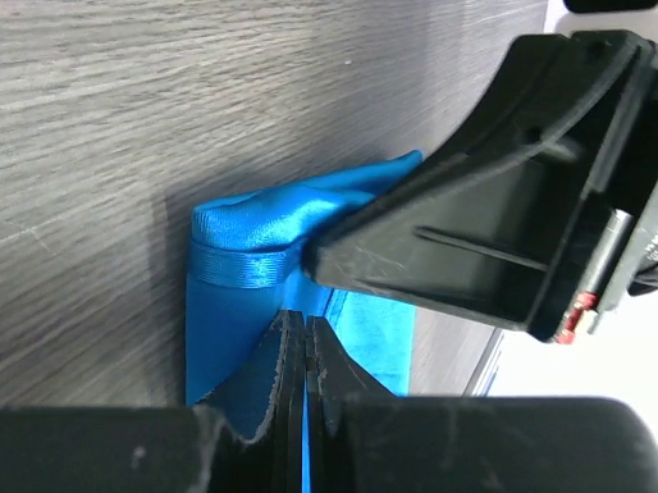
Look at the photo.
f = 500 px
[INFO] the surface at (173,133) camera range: 12.1 cm
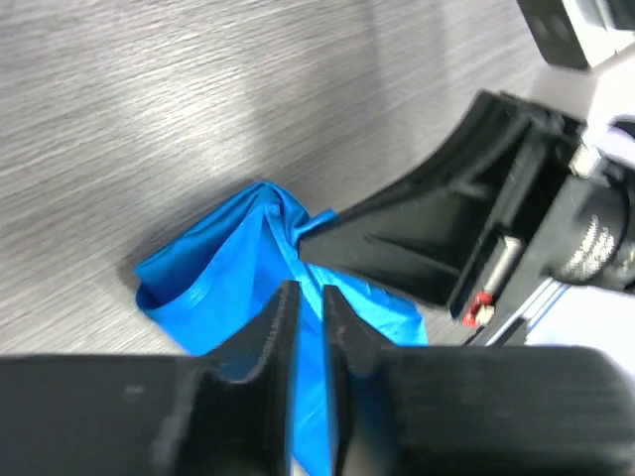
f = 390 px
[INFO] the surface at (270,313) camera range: 10.7 cm
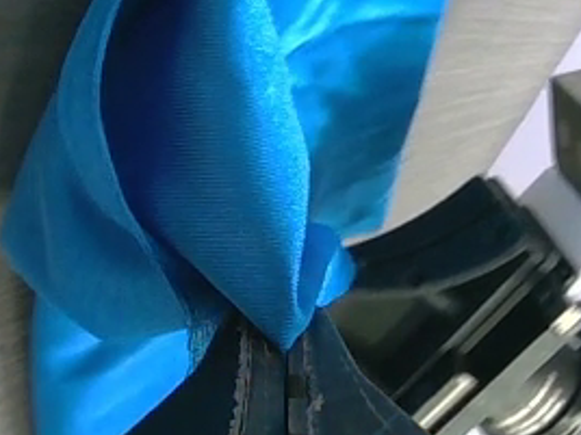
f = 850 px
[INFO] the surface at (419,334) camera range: 30.3 cm
